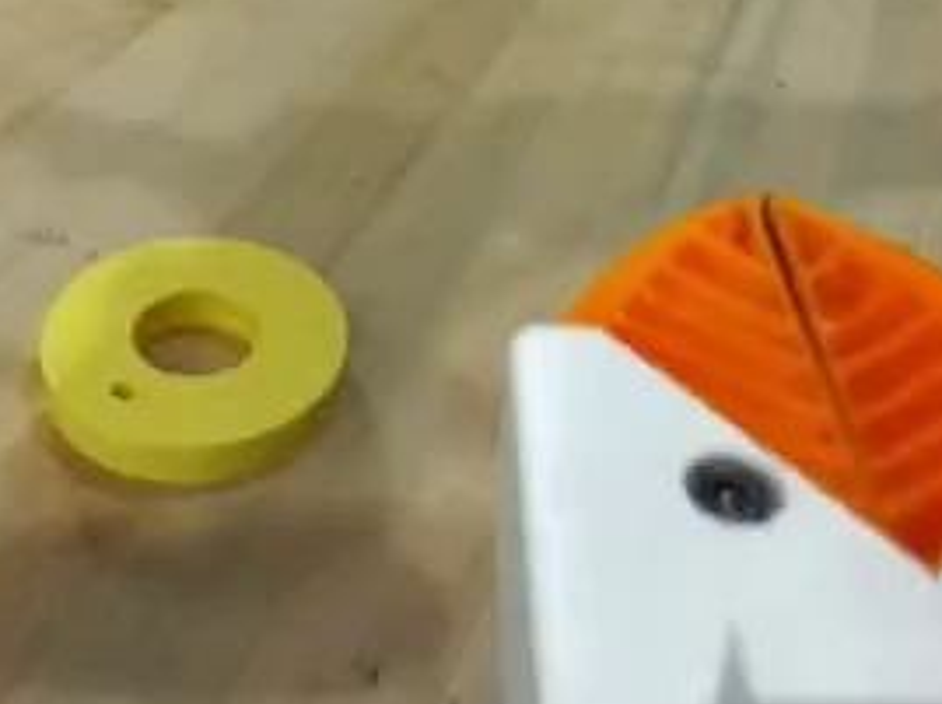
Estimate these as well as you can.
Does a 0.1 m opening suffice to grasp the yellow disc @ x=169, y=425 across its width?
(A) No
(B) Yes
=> B
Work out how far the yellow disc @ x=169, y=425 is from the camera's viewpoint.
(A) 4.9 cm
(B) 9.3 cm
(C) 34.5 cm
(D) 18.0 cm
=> C
